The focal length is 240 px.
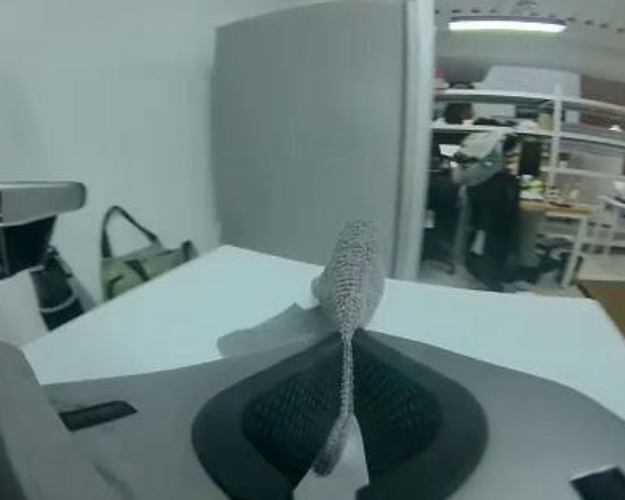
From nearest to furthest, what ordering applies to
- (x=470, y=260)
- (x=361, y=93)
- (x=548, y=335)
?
1. (x=548, y=335)
2. (x=361, y=93)
3. (x=470, y=260)

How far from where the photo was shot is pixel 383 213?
1.750 ft

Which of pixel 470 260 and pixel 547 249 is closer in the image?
pixel 547 249

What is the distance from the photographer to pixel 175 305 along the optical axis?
216mm

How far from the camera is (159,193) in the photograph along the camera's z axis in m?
0.640

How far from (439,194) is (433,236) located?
1.271 ft

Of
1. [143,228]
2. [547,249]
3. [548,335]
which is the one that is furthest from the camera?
[547,249]

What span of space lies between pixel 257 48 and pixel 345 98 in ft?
0.877

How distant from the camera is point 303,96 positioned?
48.5 centimetres

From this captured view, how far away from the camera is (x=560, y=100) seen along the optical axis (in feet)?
5.131

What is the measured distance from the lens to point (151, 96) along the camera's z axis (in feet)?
1.737

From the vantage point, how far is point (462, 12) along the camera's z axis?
1744 mm

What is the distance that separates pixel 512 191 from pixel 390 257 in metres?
1.016

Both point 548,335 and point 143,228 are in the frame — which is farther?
point 143,228

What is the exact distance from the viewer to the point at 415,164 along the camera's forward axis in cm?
45.3

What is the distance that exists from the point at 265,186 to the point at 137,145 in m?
0.370

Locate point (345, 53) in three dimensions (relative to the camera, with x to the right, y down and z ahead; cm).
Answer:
(6.0, -42.0, 41.4)

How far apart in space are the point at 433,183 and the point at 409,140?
59.05 inches

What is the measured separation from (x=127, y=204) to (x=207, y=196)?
26.6cm

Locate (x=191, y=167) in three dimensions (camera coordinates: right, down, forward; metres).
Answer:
(-0.387, -0.246, 0.708)

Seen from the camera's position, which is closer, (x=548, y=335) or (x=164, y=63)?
(x=548, y=335)

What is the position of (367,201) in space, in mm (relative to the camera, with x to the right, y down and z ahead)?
(126, -110, 534)

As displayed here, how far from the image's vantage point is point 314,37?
41.8cm
